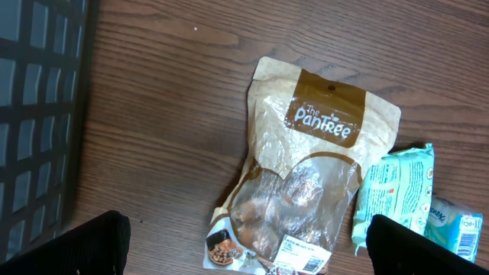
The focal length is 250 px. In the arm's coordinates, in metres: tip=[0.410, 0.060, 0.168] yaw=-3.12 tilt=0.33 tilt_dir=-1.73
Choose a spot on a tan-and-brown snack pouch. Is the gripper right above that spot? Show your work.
Tan-and-brown snack pouch: at (323, 125)
Going straight down, the gripper lands at: (234, 148)
Gap right in the picture ≈ 0.083 m
Gap up in the picture ≈ 0.027 m
Picture right, in the arm's axes = (cos(yaw), sin(yaw)) = (cos(-3.12), sin(-3.12)) = (-1.000, -0.022)
Picture up, in the arm's axes = (-sin(yaw), cos(yaw)) = (0.022, -1.000)
Move = gap right × picture right + gap up × picture up = 0.083 × (-1.000, -0.022) + 0.027 × (0.022, -1.000) = (-0.082, -0.029) m
Goal = tip + move = (0.410, 0.060) + (-0.082, -0.029) = (0.328, 0.031) m
Length of the move = √((-0.082)² + (-0.029)²) = 0.087 m
Lined up (within 0.02 m)? 0.087 ≥ 0.02, so no
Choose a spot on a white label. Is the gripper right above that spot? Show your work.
White label: at (301, 257)
Going straight down, the gripper lands at: (234, 148)
Gap right in the picture ≈ 0.067 m
Gap up in the picture ≈ -0.105 m
Picture right, in the arm's axes = (cos(yaw), sin(yaw)) = (cos(-3.12), sin(-3.12)) = (-1.000, -0.022)
Picture up, in the arm's axes = (-sin(yaw), cos(yaw)) = (0.022, -1.000)
Move = gap right × picture right + gap up × picture up = 0.067 × (-1.000, -0.022) + (-0.105) × (0.022, -1.000) = (-0.069, 0.104) m
Goal = tip + move = (0.410, 0.060) + (-0.069, 0.104) = (0.341, 0.164) m
Length of the move = √((-0.069)² + 0.104²) = 0.125 m
Lined up (within 0.02 m)? 0.125 ≥ 0.02, so no
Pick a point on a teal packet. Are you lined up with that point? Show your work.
Teal packet: at (396, 187)
Going straight down, the gripper lands at: (234, 148)
Gap right in the picture ≈ 0.166 m
Gap up in the picture ≈ -0.038 m
Picture right, in the arm's axes = (cos(yaw), sin(yaw)) = (cos(-3.12), sin(-3.12)) = (-1.000, -0.022)
Picture up, in the arm's axes = (-sin(yaw), cos(yaw)) = (0.022, -1.000)
Move = gap right × picture right + gap up × picture up = 0.166 × (-1.000, -0.022) + (-0.038) × (0.022, -1.000) = (-0.167, 0.034) m
Goal = tip + move = (0.410, 0.060) + (-0.167, 0.034) = (0.243, 0.094) m
Length of the move = √((-0.167)² + 0.034²) = 0.170 m
Lined up (within 0.02 m)? 0.170 ≥ 0.02, so no
